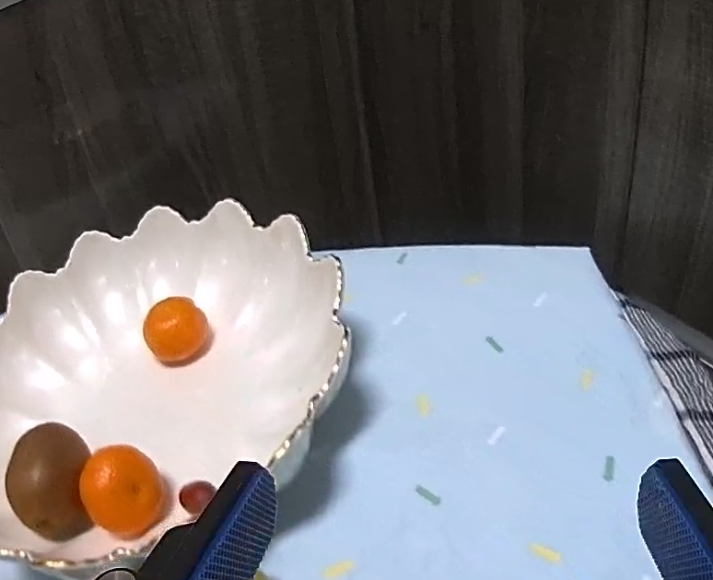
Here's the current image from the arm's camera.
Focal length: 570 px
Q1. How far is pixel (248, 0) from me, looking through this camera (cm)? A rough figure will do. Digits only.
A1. 54

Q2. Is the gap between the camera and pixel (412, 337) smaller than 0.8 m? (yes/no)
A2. Yes.

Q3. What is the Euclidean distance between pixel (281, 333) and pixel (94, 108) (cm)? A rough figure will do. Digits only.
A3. 33

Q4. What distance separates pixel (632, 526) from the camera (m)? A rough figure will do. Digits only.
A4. 0.23

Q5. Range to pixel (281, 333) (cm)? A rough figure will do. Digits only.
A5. 37

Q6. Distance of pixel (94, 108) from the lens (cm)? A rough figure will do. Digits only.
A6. 51

